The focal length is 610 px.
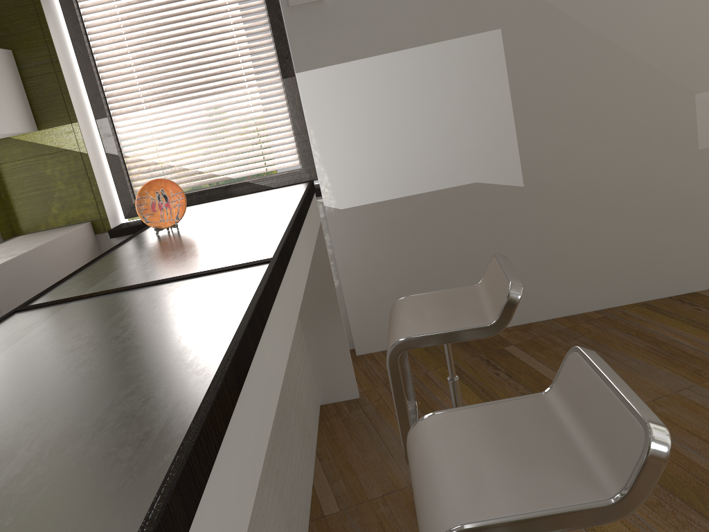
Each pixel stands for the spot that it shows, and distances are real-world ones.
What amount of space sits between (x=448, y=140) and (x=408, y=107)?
0.93 ft

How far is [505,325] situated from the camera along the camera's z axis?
1818 millimetres

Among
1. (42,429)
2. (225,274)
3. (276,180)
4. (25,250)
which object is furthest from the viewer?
(276,180)

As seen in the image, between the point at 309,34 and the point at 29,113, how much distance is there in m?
1.59

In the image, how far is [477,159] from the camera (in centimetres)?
337

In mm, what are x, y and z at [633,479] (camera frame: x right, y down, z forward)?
(455, 349, 1003)

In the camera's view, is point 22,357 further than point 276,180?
No

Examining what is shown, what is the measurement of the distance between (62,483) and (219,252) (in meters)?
1.06

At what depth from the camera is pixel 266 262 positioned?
1.45 m

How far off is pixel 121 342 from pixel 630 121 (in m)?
3.08

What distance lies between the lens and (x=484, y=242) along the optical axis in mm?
3490

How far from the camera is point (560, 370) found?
1.37 metres

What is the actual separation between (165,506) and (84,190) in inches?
130

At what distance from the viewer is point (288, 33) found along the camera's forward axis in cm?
319

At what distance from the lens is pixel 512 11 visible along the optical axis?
3172 millimetres

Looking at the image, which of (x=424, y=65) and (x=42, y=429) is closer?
(x=42, y=429)

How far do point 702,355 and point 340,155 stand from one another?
2043mm

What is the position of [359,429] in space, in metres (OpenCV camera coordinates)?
(0.02, 0.76, 2.84)

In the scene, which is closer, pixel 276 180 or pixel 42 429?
pixel 42 429

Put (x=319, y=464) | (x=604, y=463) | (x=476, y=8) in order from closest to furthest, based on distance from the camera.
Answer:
(x=604, y=463) < (x=319, y=464) < (x=476, y=8)

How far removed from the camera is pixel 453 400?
210cm

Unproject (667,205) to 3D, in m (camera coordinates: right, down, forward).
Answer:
(1.75, -0.34, 3.44)

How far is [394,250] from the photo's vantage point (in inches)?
138
